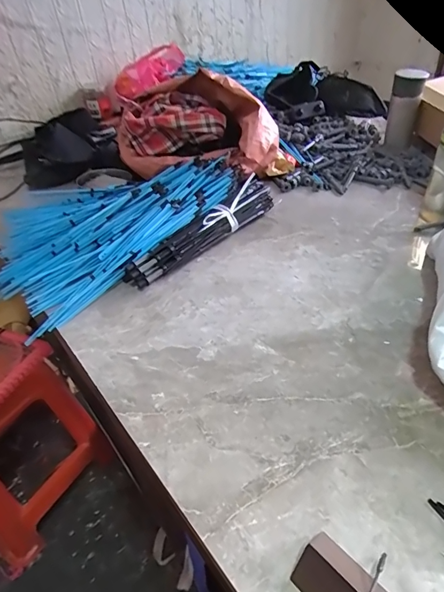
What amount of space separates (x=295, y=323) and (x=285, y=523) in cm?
27.8

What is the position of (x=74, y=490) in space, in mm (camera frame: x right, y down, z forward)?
(-461, 606, 1253)

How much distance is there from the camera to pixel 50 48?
1518mm

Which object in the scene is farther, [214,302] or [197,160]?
[197,160]

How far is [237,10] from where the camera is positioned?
6.346 feet

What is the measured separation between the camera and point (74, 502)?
1222 millimetres

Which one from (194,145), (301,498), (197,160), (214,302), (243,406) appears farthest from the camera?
(194,145)

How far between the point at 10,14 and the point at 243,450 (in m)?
1.695

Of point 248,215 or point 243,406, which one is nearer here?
point 243,406

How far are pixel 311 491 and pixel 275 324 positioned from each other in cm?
24.5

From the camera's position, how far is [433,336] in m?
0.457

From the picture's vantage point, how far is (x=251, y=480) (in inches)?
16.22

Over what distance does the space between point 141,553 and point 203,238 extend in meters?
0.909

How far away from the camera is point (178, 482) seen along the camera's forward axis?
1.370 feet

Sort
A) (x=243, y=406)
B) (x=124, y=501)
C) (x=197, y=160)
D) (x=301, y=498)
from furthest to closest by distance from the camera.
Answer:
(x=124, y=501)
(x=197, y=160)
(x=243, y=406)
(x=301, y=498)

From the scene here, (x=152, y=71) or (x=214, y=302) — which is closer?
(x=214, y=302)

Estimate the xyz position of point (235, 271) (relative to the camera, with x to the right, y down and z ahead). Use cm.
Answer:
(2.3, -4.3, 71.2)

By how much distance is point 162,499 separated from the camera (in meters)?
1.166

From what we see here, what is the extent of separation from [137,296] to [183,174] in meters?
0.297

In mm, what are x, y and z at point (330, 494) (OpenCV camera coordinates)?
(107, 196, 397)

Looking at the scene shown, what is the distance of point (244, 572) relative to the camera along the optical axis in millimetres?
351

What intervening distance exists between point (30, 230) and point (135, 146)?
384mm

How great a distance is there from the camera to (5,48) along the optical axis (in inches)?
56.70
